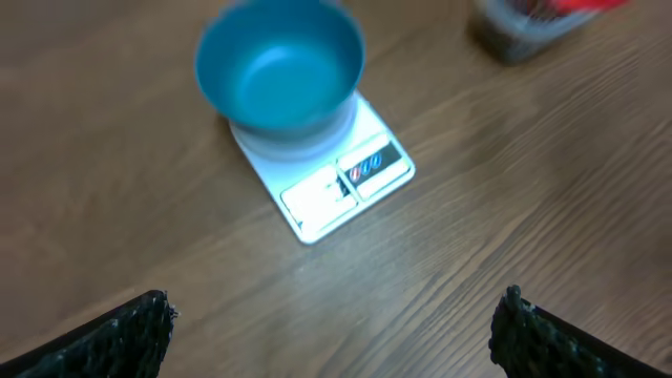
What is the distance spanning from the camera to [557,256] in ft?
1.201

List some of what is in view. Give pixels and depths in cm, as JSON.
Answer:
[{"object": "blurred tub", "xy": [516, 30], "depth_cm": 38.9}, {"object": "scale", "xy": [336, 189], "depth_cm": 37.4}, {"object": "bowl", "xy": [279, 68], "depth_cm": 40.1}]

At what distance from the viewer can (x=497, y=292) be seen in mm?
354

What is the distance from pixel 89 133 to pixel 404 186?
39.5cm

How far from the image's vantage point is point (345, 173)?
0.379 metres

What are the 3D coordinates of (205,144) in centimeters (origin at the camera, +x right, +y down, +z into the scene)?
(-16.1, -5.5, 41.6)

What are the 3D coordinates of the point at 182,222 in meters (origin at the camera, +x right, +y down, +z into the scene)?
(-0.174, 0.036, 0.382)

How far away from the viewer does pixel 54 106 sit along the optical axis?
43.9 cm

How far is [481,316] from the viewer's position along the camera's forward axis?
0.346 meters

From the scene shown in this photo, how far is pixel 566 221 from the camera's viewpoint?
0.380 metres

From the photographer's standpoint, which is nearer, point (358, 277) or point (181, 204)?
point (358, 277)

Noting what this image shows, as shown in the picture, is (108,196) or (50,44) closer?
(108,196)

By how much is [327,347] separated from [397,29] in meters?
0.416

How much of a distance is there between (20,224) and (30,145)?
10.3 centimetres

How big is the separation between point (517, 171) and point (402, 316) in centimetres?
21.6

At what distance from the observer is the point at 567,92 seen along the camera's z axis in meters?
0.438

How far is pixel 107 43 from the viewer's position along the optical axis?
47.5 cm

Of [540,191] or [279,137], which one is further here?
[540,191]
